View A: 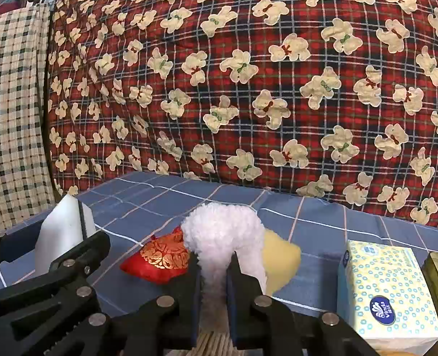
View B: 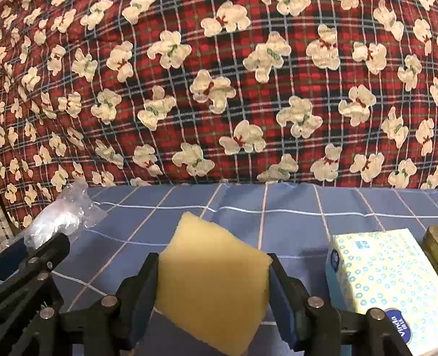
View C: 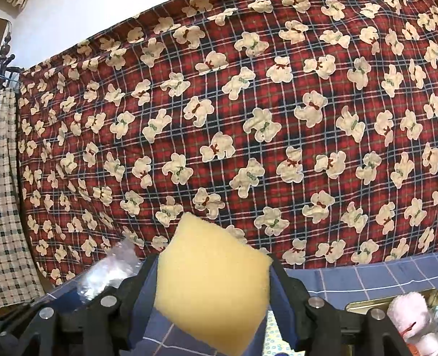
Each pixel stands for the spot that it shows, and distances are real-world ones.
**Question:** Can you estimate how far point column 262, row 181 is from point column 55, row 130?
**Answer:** approx 691 mm

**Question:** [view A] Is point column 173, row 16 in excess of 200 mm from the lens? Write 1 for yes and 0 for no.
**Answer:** 1

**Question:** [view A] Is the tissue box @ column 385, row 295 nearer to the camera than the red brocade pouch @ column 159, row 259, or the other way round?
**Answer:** The tissue box is nearer.

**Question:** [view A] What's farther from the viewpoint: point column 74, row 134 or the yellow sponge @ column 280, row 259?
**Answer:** Point column 74, row 134, it's more distant.

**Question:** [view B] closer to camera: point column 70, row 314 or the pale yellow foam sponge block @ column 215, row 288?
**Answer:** Point column 70, row 314 is closer to the camera.

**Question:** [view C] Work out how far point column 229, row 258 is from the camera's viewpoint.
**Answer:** About 107 mm from the camera.

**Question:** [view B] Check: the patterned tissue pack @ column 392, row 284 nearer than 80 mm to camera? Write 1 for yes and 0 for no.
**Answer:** 0

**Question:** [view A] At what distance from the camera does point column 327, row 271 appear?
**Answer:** Its depth is about 229 mm.

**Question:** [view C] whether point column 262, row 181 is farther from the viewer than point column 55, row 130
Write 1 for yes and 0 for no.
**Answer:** 0

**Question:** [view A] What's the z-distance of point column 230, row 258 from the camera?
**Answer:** The camera is 107 mm from point column 230, row 258.

